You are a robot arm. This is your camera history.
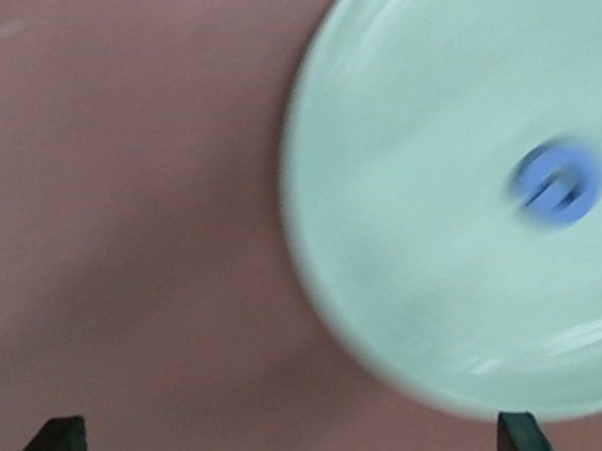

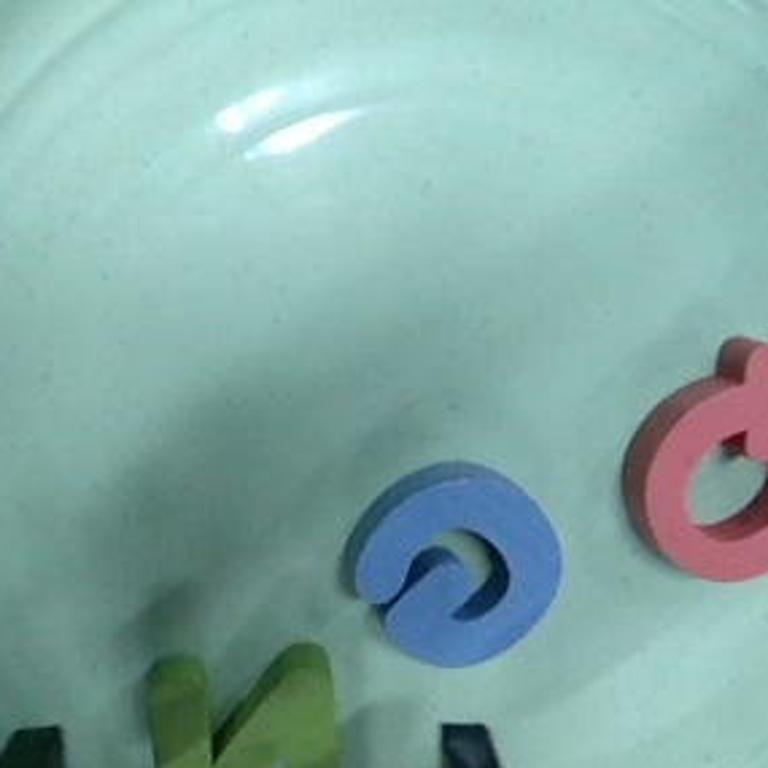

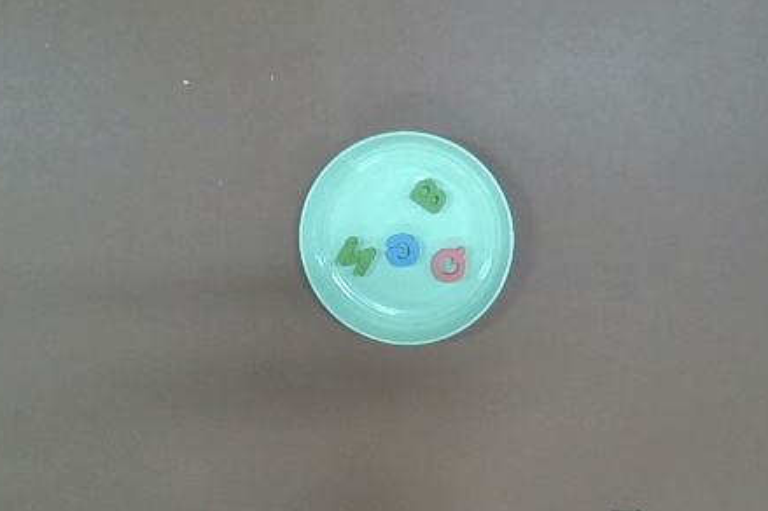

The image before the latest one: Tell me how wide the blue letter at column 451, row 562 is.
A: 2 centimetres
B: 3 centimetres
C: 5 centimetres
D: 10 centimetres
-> B
